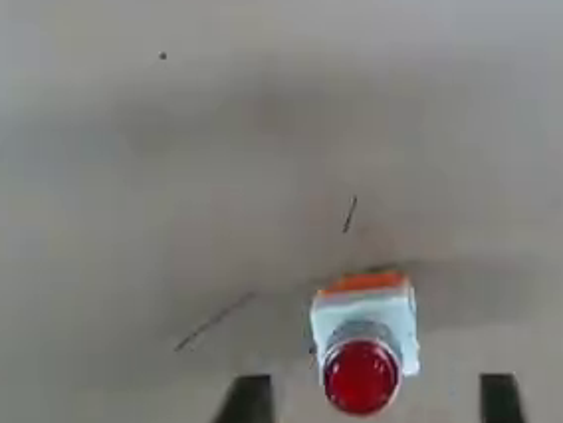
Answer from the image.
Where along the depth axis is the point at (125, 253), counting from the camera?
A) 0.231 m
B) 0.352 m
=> B
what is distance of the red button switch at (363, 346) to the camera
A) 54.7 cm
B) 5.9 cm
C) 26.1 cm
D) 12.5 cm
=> C
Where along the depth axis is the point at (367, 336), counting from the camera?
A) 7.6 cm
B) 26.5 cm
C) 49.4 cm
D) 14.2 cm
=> B
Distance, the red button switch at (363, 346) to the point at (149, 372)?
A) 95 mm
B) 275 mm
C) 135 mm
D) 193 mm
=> C
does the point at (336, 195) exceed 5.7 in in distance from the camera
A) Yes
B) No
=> A
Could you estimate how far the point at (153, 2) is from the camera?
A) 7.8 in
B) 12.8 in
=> B
